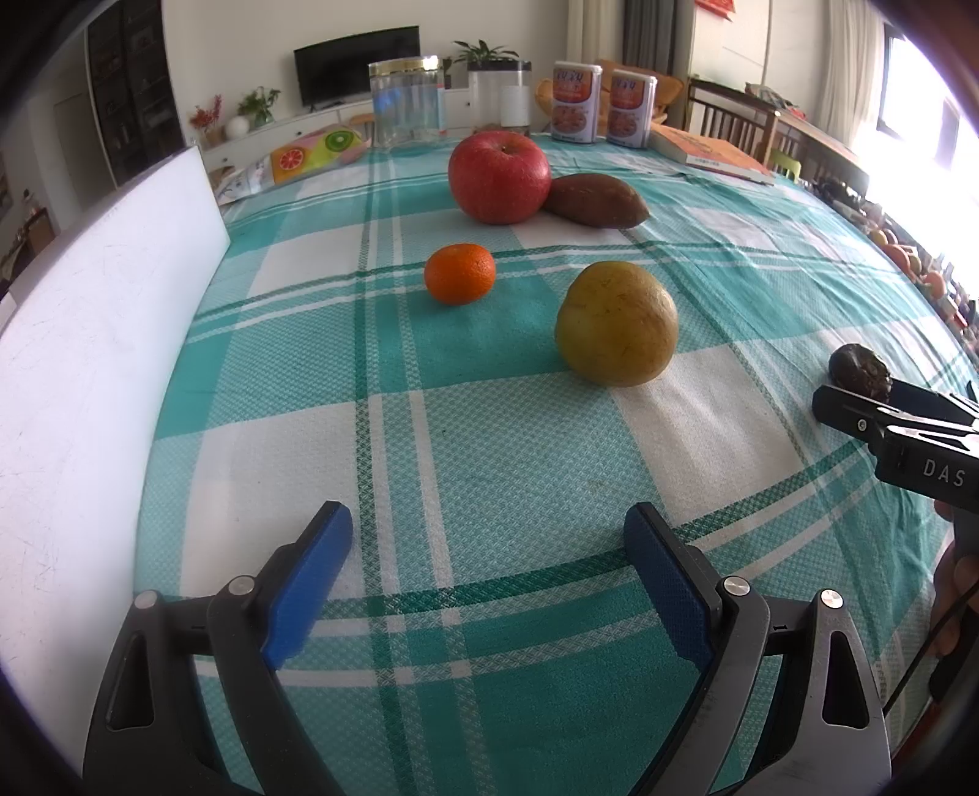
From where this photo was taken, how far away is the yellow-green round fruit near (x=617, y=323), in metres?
0.12 m.
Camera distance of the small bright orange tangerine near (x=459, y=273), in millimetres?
163 mm.
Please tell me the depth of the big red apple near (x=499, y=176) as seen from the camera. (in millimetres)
195 mm.
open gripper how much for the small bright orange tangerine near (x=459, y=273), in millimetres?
33 mm.
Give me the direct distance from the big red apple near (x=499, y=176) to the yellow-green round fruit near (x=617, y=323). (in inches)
5 in.
